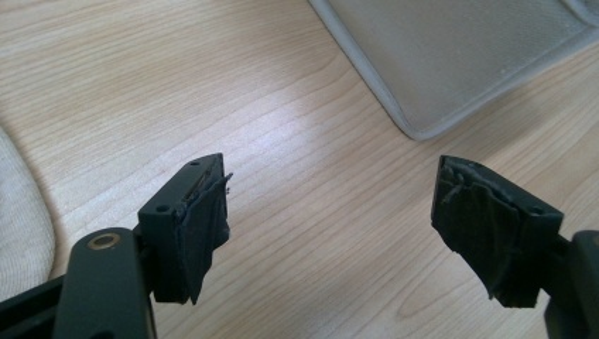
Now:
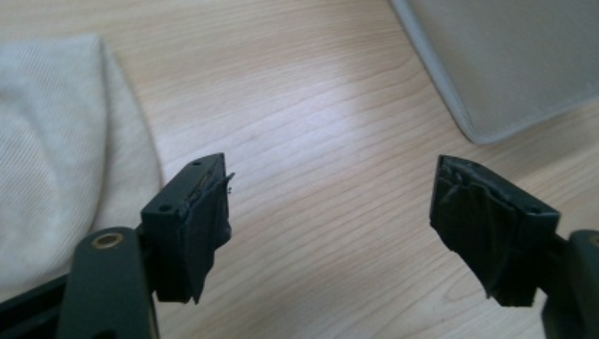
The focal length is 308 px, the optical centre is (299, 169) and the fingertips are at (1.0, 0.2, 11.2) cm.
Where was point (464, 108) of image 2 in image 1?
[396, 104]
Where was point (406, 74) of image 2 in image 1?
[332, 74]
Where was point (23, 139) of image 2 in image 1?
out of view
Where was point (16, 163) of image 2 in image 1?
out of view
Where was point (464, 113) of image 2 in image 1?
[397, 110]
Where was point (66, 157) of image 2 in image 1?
out of view
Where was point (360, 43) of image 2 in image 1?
[279, 47]
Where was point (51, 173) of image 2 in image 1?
out of view
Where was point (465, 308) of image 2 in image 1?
[419, 325]
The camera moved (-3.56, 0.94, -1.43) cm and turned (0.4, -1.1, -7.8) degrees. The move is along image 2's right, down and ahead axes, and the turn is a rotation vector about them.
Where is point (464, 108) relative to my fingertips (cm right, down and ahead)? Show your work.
In image 1: (396, 104)
Lens distortion: small
Corrected for the turn = (396, 104) rotated by (-0.4, 1.1, 7.8) degrees = (410, 120)
Parallax in x = 410 - 464 = -54 px
Pixels from centre = 410 - 299 = 111 px
Depth = (focal length * move right - pixels from centre * move ahead) / parallax = (308 * (-3.56) - 111 * (-1.43)) / (-54) = (-1096.48 - (-158.73)) / (-54) = -937.75 / (-54) = 17.4 cm
Right of the camera = (x - centre x) * depth / focal length = (464 - 299) * 17.4 / 308 = 9.3 cm
Down from the camera = (y - centre y) * depth / focal length = (108 - 169) * 17.4 / 308 = -3.4 cm
From the fingertips = (right, down, depth) - fingertips = (9.3, -3.4, 17.4) - (1.0, 0.2, 11.2) = (8.3, -3.6, 6.2) cm
Is that point where the fingertips would close? no
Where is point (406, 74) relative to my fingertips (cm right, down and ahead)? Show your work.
In image 1: (332, 74)
Lens distortion: small
Corrected for the turn = (332, 74) rotated by (-0.4, 1.1, 7.8) degrees = (350, 82)
Parallax in x = 350 - 406 = -56 px
Pixels from centre = 350 - 299 = 51 px
Depth = (focal length * move right - pixels from centre * move ahead) / parallax = (308 * (-3.56) - 51 * (-1.43)) / (-56) = (-1096.48 - (-72.93)) / (-56) = -1023.55 / (-56) = 18.3 cm
Right of the camera = (x - centre x) * depth / focal length = (406 - 299) * 18.3 / 308 = 6.4 cm
Down from the camera = (y - centre y) * depth / focal length = (74 - 169) * 18.3 / 308 = -5.6 cm
From the fingertips = (right, down, depth) - fingertips = (6.4, -5.6, 18.3) - (1.0, 0.2, 11.2) = (5.4, -5.8, 7.1) cm
Is that point where the fingertips would close? no
